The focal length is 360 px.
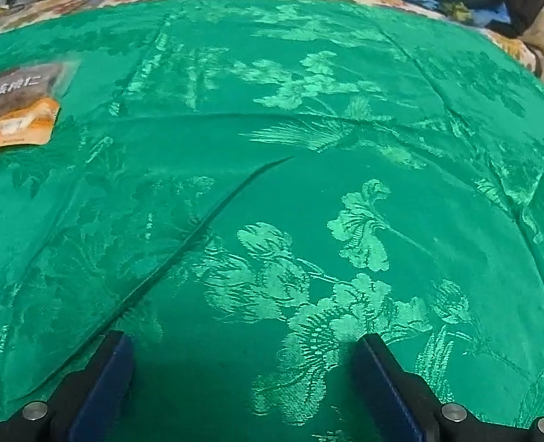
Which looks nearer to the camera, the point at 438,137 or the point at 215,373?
the point at 215,373

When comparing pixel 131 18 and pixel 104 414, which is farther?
pixel 131 18

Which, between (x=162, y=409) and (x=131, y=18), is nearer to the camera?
(x=162, y=409)

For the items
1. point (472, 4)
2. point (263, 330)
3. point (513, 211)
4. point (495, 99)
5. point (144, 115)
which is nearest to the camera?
point (263, 330)

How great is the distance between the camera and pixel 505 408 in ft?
0.34

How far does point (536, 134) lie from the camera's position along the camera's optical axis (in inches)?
9.82

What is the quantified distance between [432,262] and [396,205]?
0.116 feet

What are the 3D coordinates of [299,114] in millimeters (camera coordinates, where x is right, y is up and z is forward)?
(18, 67, 219)

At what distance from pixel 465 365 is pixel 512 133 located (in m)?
0.22

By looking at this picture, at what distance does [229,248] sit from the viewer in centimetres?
14.7

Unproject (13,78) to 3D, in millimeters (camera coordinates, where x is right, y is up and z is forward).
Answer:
(-217, 128, 231)

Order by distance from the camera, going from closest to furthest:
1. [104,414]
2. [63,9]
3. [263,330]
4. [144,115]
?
[104,414], [263,330], [144,115], [63,9]

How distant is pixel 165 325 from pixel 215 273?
29mm

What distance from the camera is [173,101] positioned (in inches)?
8.89

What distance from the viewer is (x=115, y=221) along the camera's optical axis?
0.15 metres

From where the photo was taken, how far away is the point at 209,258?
0.469 feet

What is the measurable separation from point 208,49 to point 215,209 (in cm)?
20.2

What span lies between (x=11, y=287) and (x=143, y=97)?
0.522 ft

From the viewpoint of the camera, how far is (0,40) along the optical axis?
1.259 ft

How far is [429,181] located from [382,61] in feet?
0.56

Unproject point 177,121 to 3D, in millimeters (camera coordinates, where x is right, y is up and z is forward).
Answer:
(-56, 62, 208)

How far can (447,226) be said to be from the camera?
164mm

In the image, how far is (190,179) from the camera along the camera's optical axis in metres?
0.17
